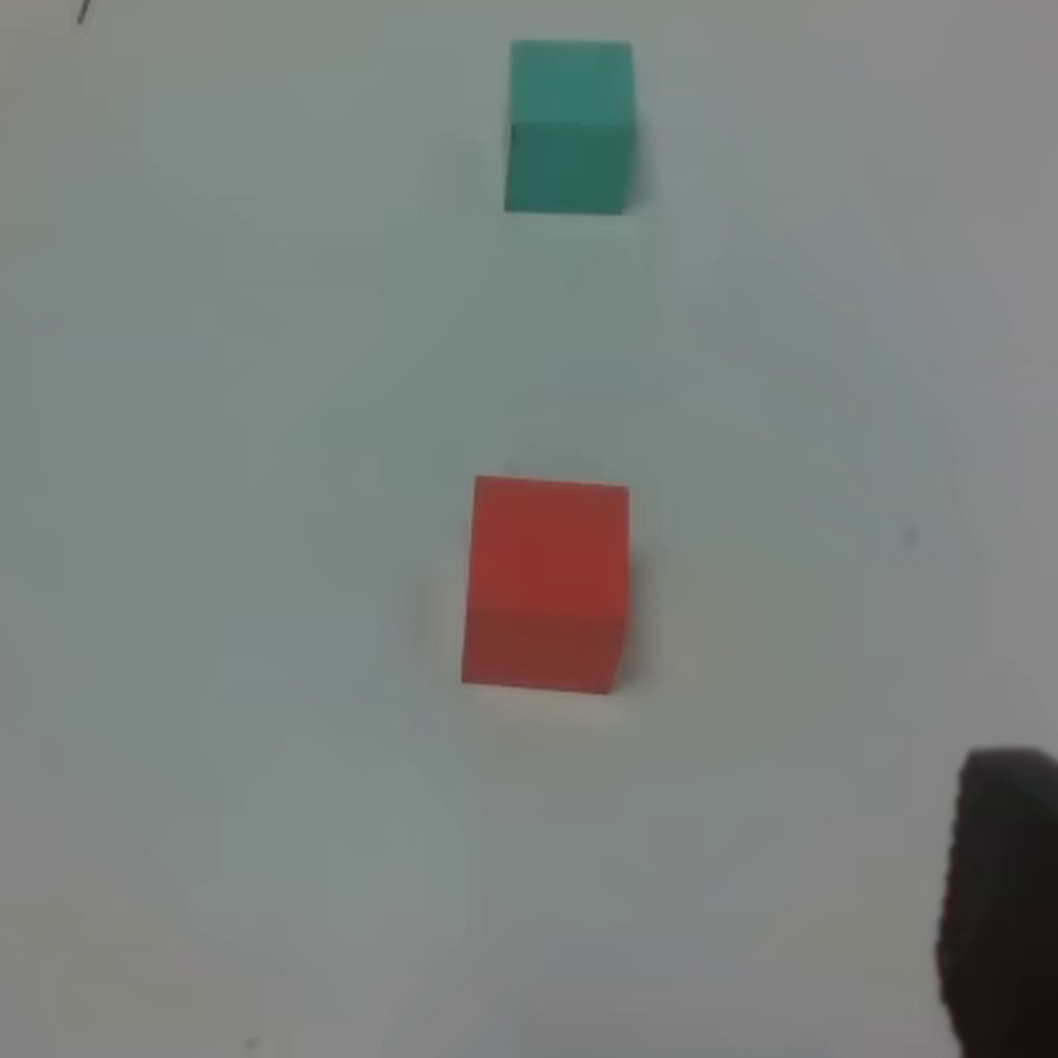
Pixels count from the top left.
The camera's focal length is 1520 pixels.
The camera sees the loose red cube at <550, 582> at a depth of 14.8 inches.
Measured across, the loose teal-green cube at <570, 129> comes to 1.6 inches.
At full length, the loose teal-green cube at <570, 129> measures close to 2.2 inches.
